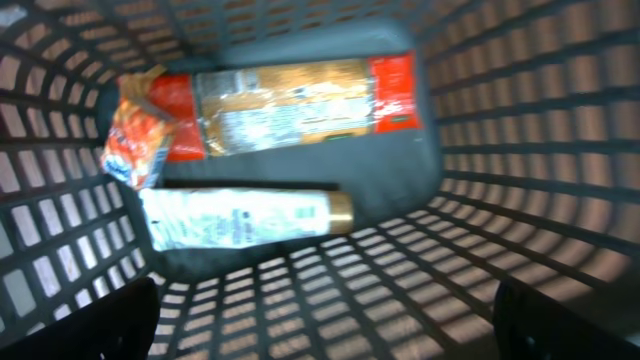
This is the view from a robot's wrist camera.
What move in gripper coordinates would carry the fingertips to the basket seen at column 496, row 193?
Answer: 6.9 inches to the right, then 3.2 inches down, then 8.5 inches forward
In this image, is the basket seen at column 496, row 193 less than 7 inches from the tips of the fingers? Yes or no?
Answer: no
